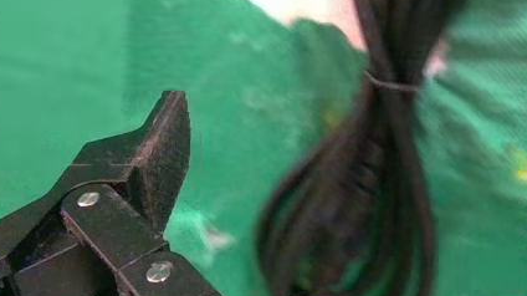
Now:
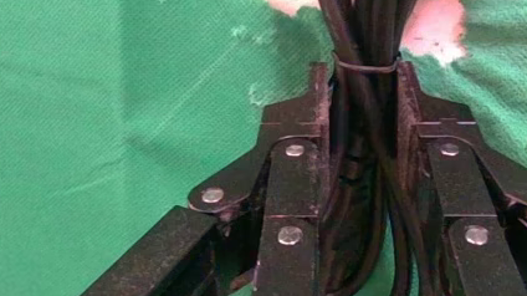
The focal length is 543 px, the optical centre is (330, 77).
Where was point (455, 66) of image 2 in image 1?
[437, 79]
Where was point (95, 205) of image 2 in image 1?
hidden
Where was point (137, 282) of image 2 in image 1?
on the gripper
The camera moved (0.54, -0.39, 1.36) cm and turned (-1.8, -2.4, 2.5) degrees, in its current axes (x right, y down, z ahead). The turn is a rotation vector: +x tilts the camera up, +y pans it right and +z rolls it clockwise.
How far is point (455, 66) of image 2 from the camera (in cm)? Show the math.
In image 1: (437, 79)
Lens distortion: small
With the camera's turn undone = (437, 79) rotated by (1.8, 2.4, -2.5) degrees = (461, 57)
Shift in y = 57 - 66 = -9 px, too small to triangulate
Estimated depth ≈ 16.8 cm
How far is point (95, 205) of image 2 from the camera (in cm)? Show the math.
In image 1: hidden, so can't triangulate
Estimated depth ≈ 21.2 cm
